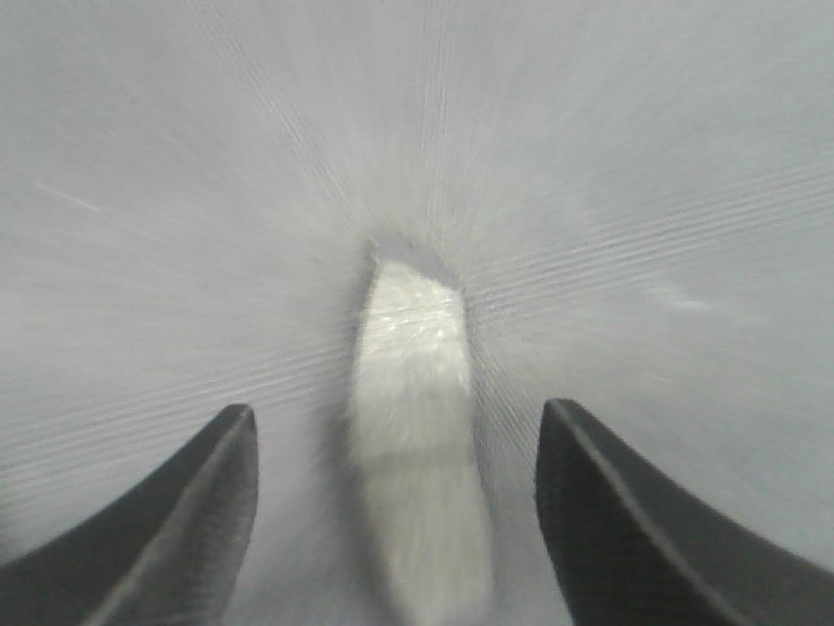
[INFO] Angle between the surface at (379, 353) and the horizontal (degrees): 18
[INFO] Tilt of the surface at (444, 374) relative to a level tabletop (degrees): 33
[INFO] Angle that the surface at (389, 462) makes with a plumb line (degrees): 54
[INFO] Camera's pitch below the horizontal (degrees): 82
